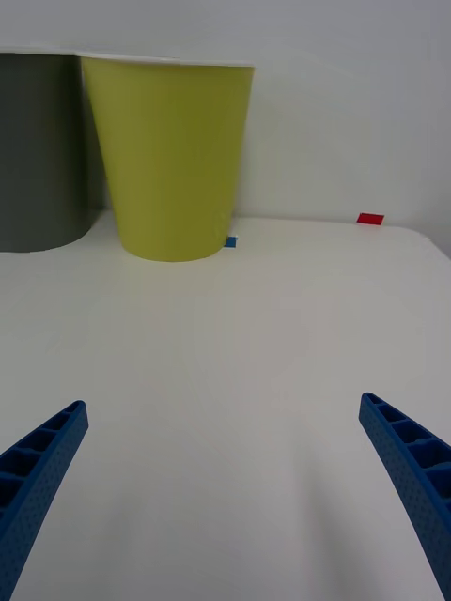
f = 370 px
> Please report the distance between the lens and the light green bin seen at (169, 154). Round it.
around 40 cm
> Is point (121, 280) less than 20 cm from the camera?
nope
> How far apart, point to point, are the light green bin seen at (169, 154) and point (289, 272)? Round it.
around 21 cm
